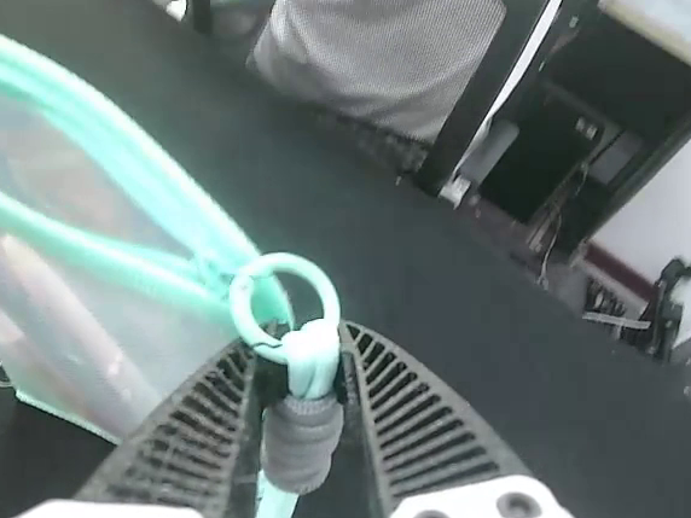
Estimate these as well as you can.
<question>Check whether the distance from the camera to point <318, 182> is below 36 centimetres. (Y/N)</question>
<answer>N</answer>
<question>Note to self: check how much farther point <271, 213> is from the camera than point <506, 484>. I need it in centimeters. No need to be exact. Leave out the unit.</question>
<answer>34</answer>
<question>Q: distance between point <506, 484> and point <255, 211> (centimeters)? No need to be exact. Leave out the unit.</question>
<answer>35</answer>
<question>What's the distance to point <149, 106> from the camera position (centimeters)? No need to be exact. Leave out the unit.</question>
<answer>45</answer>
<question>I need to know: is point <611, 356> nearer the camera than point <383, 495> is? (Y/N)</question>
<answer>N</answer>
